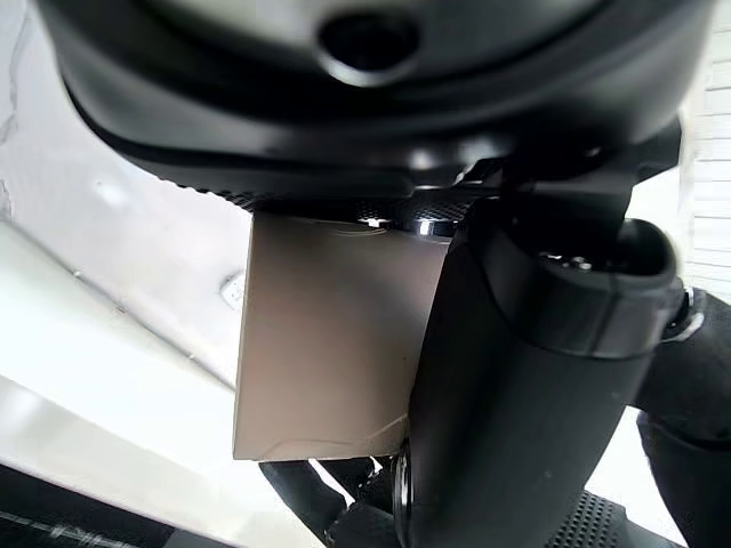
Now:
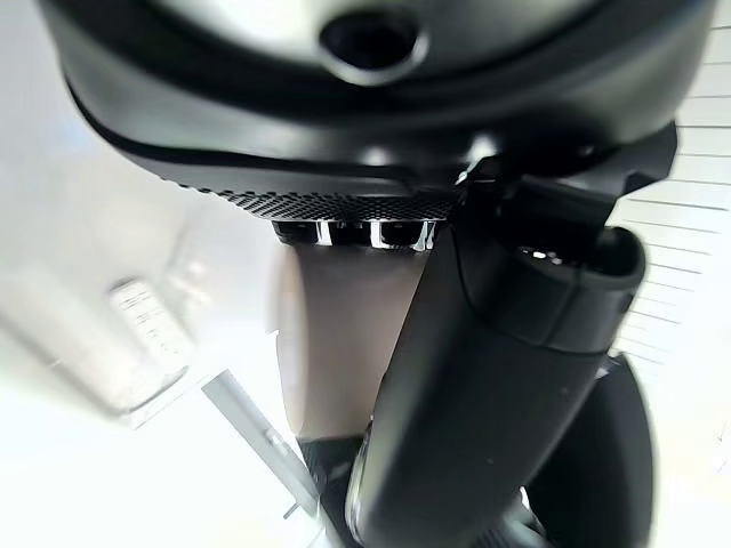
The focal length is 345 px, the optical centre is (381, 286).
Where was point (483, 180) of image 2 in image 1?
on the gripper
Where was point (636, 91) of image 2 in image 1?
on the gripper
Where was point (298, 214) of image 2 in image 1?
on the gripper
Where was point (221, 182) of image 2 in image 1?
on the gripper
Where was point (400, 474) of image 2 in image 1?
on the gripper
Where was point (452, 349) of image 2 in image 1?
on the gripper
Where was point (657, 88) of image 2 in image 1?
on the gripper
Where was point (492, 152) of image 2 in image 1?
on the gripper
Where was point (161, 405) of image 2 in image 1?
hidden
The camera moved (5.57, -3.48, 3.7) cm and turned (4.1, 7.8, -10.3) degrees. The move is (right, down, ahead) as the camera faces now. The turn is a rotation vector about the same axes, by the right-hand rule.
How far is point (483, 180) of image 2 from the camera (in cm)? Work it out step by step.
In image 1: it moves with the camera, so can't triangulate
Depth by eye ≈ 6.4 cm
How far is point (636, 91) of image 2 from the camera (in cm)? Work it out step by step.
In image 1: it moves with the camera, so can't triangulate
Depth by eye ≈ 5.0 cm
